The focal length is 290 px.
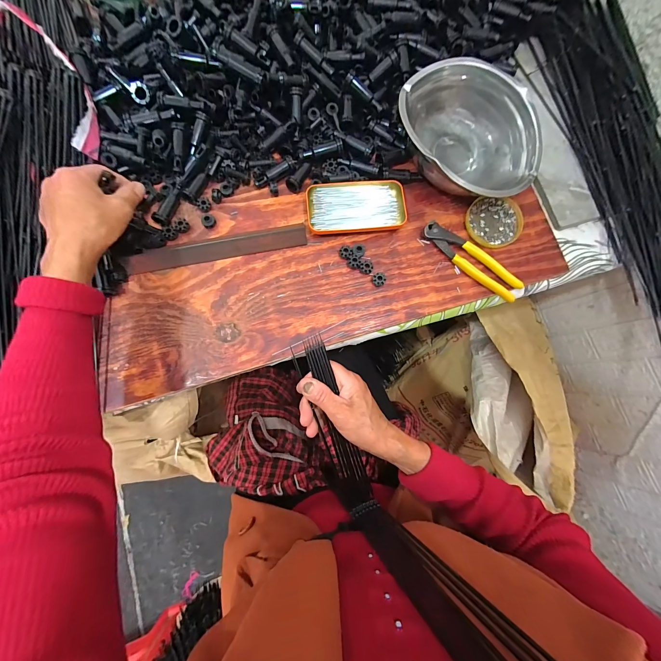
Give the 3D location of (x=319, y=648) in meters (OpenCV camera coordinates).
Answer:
(-0.006, 0.175, 0.159)

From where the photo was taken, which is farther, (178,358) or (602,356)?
(602,356)

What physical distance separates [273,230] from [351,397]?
0.871 ft

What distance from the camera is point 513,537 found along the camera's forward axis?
0.299m

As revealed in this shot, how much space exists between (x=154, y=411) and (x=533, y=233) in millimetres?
826

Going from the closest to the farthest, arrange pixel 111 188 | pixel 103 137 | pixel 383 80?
pixel 111 188
pixel 103 137
pixel 383 80

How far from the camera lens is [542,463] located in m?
0.552

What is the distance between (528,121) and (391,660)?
0.605 metres

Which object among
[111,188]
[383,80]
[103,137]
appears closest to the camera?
[111,188]

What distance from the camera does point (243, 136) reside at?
43.1 cm

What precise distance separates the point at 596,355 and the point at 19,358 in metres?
0.993

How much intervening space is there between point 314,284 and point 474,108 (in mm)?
366

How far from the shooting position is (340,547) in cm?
30.2

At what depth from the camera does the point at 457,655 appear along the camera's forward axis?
0.171 meters

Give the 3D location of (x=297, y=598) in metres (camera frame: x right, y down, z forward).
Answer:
(-0.022, 0.174, 0.188)

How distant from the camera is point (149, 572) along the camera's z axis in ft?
3.352

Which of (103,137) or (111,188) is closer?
(111,188)

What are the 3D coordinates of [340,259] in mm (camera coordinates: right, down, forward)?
(15, -105, 427)

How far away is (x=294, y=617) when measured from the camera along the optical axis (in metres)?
0.175

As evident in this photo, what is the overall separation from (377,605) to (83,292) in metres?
0.377

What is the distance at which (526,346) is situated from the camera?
660mm

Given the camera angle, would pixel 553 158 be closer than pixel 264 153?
No

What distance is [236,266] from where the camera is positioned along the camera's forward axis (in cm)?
41.9
